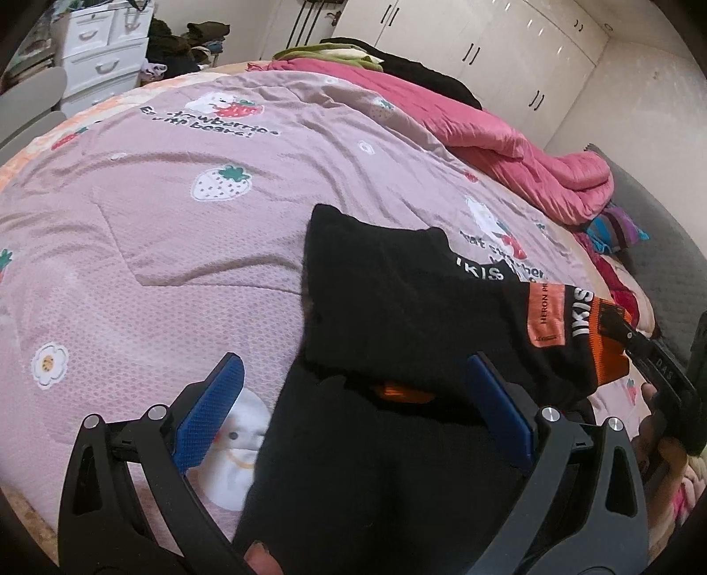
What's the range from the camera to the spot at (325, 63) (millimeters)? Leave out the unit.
692
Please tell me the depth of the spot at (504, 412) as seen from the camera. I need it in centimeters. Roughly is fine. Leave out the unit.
7
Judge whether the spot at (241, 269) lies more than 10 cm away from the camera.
yes
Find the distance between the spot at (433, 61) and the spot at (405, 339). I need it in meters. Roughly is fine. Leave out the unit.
2.65
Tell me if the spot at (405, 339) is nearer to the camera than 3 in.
no
